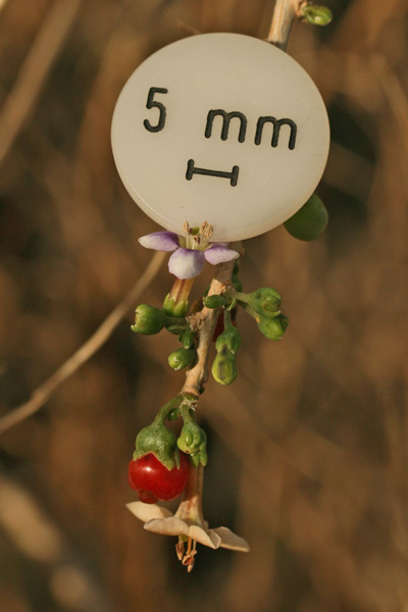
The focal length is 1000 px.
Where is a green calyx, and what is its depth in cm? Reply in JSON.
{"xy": [161, 436], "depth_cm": 10.2}
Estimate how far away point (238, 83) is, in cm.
9.9
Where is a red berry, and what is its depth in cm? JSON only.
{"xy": [157, 478], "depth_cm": 10.2}
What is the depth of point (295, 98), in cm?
10.0
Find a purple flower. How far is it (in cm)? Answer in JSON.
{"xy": [189, 250], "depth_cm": 9.6}
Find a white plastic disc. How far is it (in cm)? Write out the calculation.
Pixel: (220, 136)
Edges: (112, 128), (328, 142)
Size in pixels = √((328 - 112)² + (142 - 128)²) = 216 px
True size ≈ 2.1 cm
Distance = focal length × true size / size in pixels = 1000 × 2.1 / 216 = 9.7 cm
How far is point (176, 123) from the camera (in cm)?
9.9
